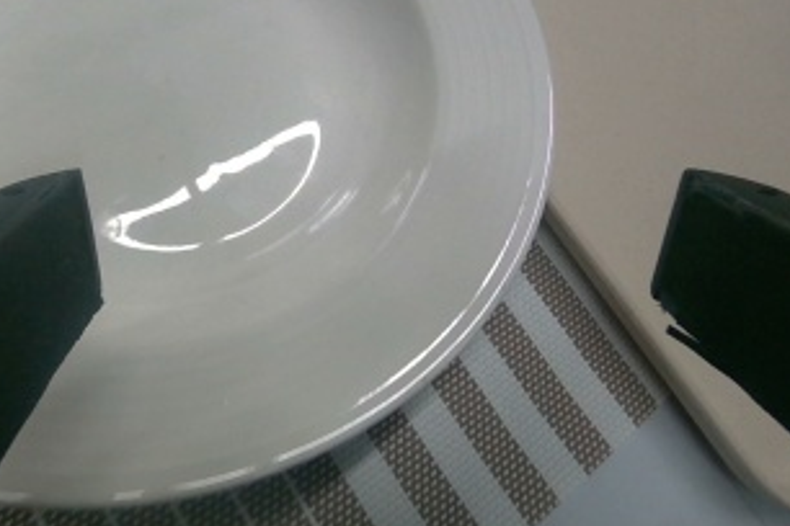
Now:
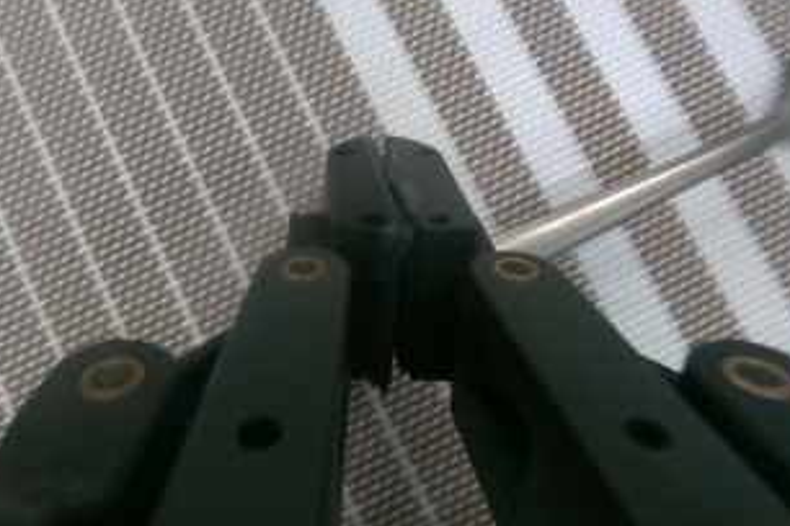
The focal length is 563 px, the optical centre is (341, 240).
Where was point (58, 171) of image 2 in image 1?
out of view
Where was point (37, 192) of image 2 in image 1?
out of view
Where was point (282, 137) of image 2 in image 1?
out of view
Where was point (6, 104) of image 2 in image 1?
out of view
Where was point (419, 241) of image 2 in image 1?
moved
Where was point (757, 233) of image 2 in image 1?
out of view
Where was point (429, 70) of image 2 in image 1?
out of view
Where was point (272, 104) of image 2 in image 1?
out of view
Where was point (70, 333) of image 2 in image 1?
out of view
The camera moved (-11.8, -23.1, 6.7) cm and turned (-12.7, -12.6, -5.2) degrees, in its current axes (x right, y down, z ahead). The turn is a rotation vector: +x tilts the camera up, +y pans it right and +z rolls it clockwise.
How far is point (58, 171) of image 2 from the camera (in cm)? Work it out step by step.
Same point in image 1: out of view, so can't triangulate
Depth: about 11.2 cm
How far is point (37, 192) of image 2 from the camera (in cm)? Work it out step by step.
Same point in image 1: out of view, so can't triangulate
Depth: about 11.1 cm
